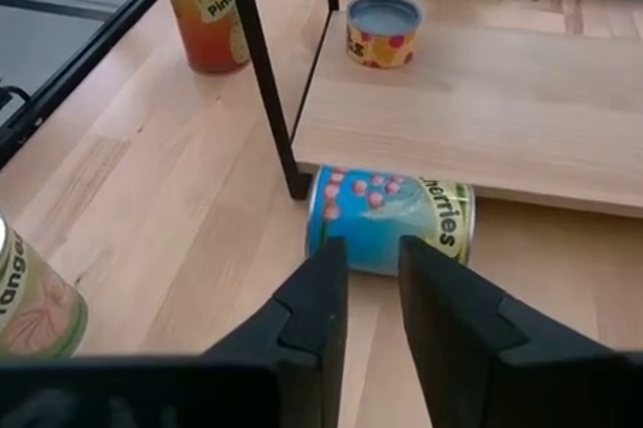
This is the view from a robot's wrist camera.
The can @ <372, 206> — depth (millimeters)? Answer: 281 millimeters
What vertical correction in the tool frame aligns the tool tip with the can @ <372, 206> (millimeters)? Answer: down by 55 millimeters
